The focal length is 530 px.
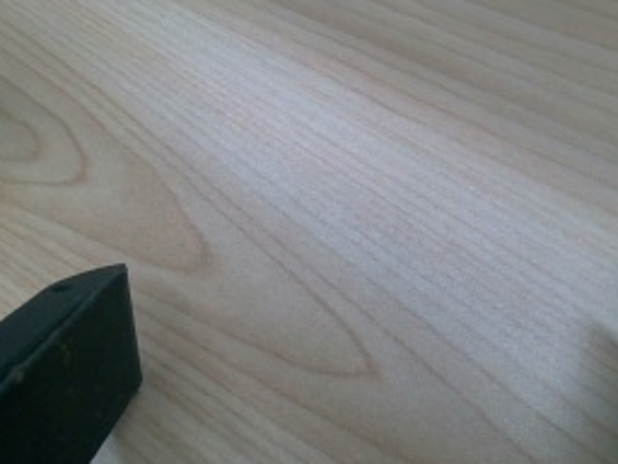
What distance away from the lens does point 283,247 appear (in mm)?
137

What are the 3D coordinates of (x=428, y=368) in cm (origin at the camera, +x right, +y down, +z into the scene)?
(2.8, 3.2, 12.0)

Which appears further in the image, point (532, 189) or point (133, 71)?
point (133, 71)

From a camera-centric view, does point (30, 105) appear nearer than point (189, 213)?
No

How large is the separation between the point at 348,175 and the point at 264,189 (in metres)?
0.02

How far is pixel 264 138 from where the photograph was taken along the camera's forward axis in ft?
0.50

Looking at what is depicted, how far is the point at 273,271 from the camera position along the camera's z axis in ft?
0.44

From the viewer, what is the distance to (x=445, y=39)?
0.17 m

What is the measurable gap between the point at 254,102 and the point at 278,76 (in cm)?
1.2

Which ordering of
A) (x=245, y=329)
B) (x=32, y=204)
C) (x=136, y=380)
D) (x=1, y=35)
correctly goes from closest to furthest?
(x=136, y=380), (x=245, y=329), (x=32, y=204), (x=1, y=35)

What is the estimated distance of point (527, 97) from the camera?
0.504 feet

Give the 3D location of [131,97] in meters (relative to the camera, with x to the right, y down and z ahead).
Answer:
(-0.053, -0.041, 0.163)

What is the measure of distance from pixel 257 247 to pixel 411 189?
0.04 metres

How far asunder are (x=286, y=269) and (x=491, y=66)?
9.0 centimetres

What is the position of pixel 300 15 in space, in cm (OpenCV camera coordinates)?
(-0.2, -7.0, 17.3)

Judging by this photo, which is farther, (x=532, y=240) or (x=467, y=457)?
(x=532, y=240)

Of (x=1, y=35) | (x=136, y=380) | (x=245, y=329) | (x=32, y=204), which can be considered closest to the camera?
(x=136, y=380)

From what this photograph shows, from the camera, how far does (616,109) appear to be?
5.89 inches

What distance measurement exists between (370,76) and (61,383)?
0.404 feet

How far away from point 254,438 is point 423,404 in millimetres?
39

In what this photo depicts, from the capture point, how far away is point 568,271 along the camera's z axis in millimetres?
128

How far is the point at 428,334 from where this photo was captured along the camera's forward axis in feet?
0.41

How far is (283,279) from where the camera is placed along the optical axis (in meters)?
0.13
